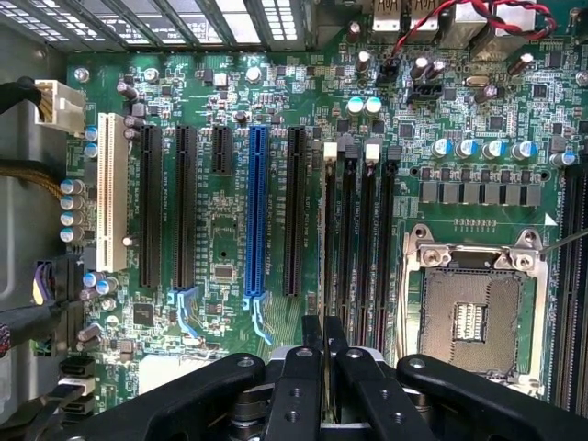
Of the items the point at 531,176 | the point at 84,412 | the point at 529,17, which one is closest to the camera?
the point at 529,17

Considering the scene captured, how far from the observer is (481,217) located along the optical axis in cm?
19.1

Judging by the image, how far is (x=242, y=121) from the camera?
201 millimetres

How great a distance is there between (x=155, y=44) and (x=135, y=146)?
0.057 m

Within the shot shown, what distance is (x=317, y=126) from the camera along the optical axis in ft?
0.645

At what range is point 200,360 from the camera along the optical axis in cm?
20.6

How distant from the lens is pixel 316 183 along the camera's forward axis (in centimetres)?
19.8

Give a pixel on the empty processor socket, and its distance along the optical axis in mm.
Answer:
(473, 313), 192 mm

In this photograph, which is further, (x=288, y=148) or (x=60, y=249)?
(x=60, y=249)

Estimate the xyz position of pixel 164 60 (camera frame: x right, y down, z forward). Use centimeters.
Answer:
(-7.2, -9.3, 20.3)

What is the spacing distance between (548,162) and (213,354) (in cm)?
21.0

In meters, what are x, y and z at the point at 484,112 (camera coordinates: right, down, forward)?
(0.101, -0.059, 0.188)

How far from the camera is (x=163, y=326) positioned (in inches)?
8.29

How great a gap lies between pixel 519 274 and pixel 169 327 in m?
0.196

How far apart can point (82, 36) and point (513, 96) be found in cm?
22.7

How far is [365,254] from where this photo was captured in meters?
0.194

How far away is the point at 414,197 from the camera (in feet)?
0.635

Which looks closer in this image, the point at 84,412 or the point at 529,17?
the point at 529,17
